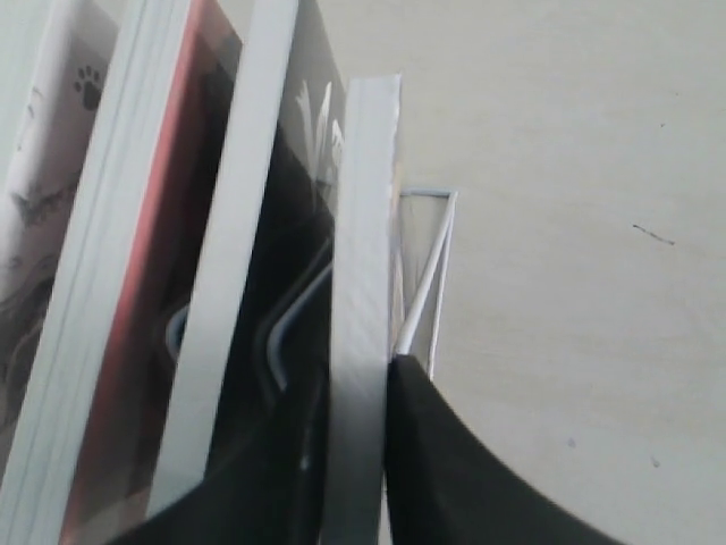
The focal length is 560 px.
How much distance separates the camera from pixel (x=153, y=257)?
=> Close to 5.4 in.
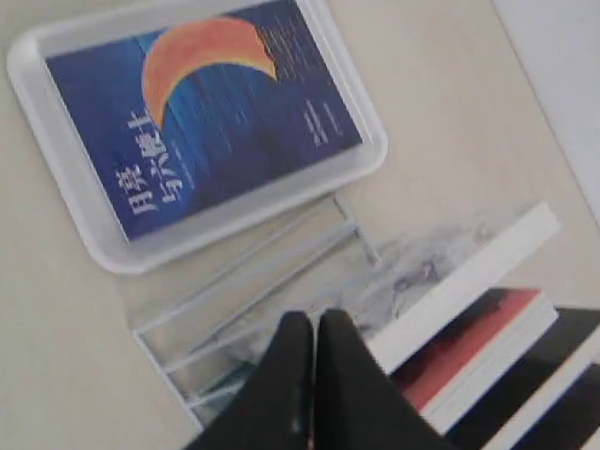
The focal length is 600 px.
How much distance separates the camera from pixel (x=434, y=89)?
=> Close to 22.1 in.
